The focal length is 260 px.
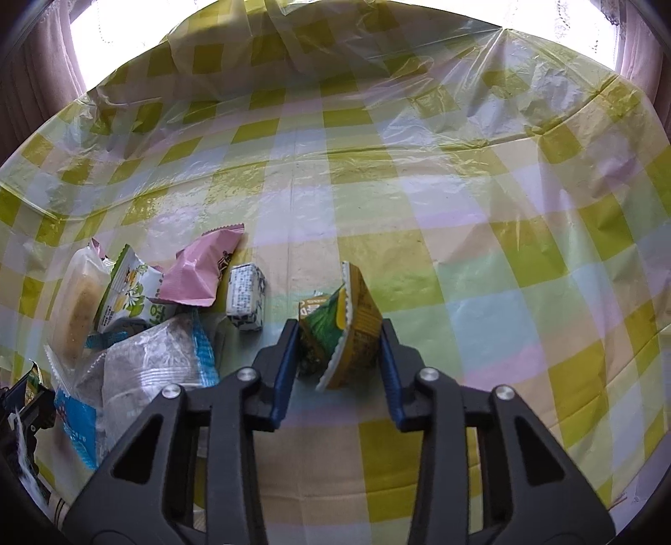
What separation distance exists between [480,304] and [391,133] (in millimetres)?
198

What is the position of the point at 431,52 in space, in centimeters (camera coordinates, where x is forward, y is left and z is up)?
(28.6, -14.5, 32.9)

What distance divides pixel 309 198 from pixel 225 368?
131 mm

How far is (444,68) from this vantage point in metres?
0.273

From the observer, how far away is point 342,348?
8.8 centimetres

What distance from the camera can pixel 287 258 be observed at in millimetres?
158

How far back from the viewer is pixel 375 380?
4.48 inches

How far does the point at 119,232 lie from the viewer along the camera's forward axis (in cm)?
19.3

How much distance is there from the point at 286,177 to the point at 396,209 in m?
0.098

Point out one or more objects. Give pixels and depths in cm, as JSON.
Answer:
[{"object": "small white block", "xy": [248, 300], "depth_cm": 12.0}, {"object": "pink wrapper", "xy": [197, 273], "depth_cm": 11.6}]

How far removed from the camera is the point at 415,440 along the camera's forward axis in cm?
9.4

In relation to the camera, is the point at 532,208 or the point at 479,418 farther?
the point at 532,208

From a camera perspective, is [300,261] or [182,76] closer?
[300,261]

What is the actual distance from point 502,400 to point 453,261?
0.101 m

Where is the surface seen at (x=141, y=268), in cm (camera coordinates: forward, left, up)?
(12.0, 11.7, -0.4)

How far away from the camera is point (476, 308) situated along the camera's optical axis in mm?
131

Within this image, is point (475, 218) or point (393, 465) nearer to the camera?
point (393, 465)

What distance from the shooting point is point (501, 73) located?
0.224m
